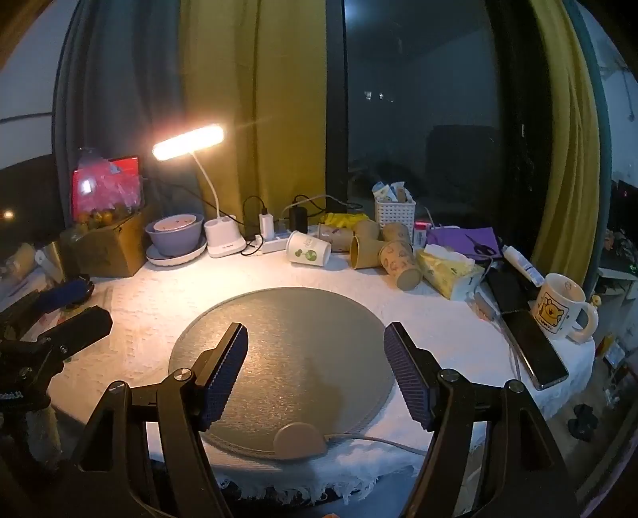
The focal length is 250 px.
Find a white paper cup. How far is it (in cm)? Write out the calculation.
Location: (304, 249)
Edge pixels: (286, 243), (328, 259)
Apparent size = √((328 - 286)² + (259 - 243)²) = 45 px
True size ≈ 9.5 cm
Depth = focal length × true size / apparent size = 250 × 9.5 / 45 = 52.8 cm
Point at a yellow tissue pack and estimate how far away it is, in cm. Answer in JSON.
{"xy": [453, 279], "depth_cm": 38.1}
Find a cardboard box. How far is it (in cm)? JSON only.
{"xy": [114, 250], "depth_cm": 43.7}
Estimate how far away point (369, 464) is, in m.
0.172
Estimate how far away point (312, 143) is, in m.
0.575
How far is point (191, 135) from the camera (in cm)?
39.3
